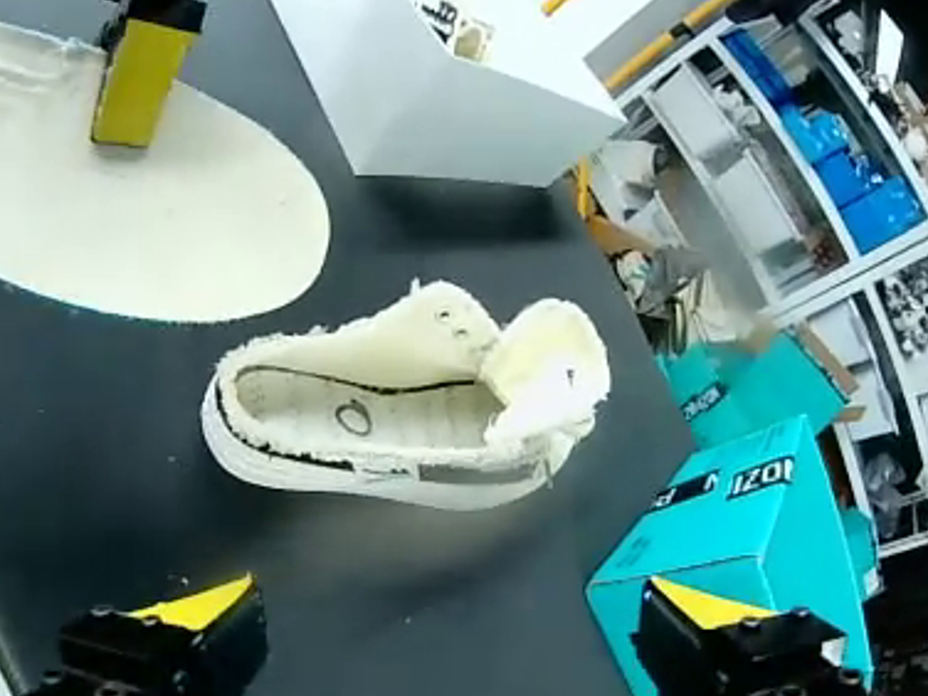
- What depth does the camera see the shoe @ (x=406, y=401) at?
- Around 34.8 centimetres.
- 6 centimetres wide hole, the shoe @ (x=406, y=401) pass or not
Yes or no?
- No.
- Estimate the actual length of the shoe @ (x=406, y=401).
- Around 20.0 centimetres.
